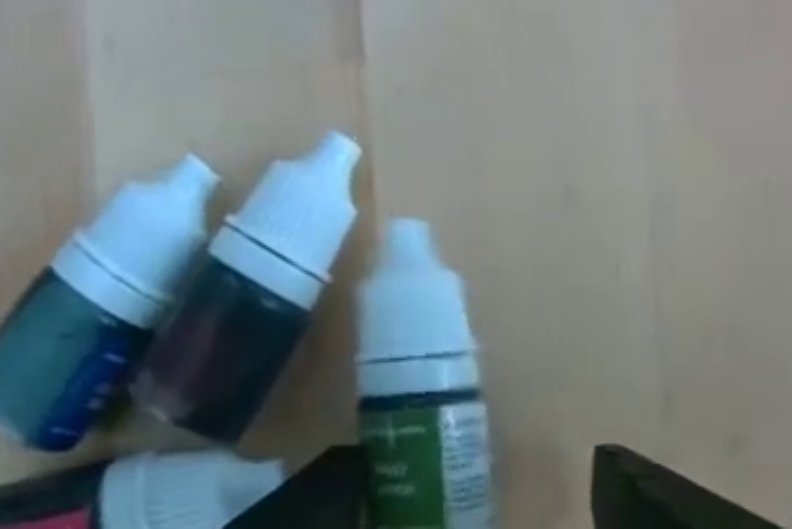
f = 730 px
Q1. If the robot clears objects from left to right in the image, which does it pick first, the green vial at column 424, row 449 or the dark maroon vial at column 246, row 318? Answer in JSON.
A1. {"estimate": "the dark maroon vial"}

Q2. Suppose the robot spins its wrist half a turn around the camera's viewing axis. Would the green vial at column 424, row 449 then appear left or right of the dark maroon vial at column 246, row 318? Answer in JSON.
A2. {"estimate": "left"}

